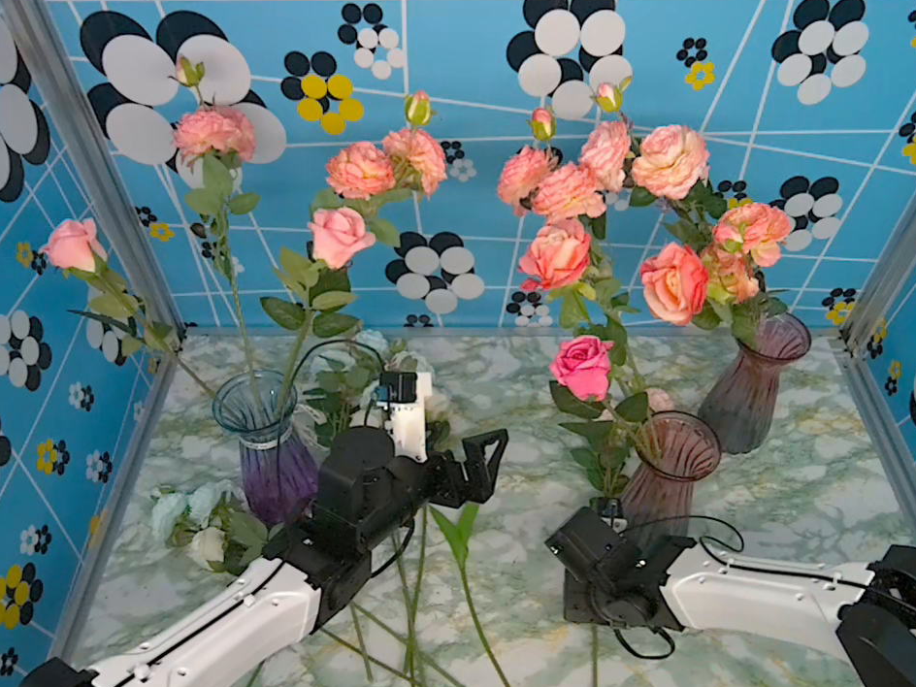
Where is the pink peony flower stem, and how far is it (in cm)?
(608, 153), 74.7 cm
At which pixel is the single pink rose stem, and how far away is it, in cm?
(674, 278), 68.7 cm
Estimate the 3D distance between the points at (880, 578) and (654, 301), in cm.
31.7
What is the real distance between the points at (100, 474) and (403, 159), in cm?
67.3
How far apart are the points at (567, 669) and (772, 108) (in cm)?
77.7
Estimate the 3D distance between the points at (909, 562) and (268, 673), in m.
0.70
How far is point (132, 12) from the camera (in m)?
0.86
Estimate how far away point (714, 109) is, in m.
0.96
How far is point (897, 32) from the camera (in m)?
0.88
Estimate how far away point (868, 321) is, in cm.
121.1
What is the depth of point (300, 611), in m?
0.57
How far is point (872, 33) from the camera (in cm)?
88.1
